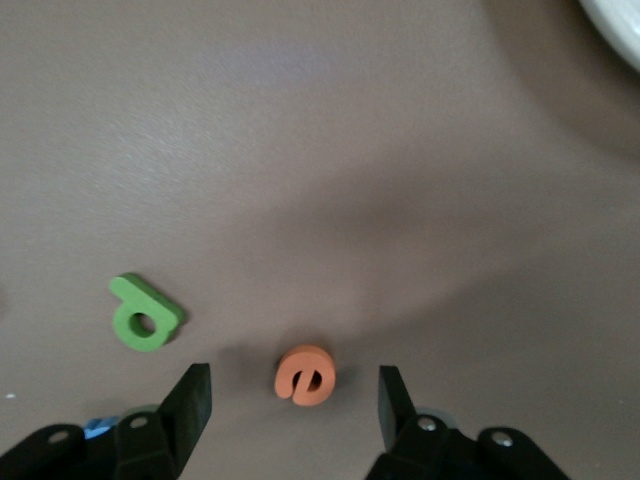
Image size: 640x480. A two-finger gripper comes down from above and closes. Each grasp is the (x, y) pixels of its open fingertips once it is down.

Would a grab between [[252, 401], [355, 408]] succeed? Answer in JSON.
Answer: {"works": false, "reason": "slips"}

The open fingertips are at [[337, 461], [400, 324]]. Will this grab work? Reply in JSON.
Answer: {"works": false, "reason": "misses"}

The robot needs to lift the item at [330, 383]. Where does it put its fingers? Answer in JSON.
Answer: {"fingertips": [[254, 367], [359, 377]]}

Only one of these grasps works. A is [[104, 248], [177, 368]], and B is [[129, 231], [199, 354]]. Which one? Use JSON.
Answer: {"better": "A", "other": "slips"}

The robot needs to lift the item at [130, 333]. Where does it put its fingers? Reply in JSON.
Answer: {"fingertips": [[113, 351], [172, 271]]}

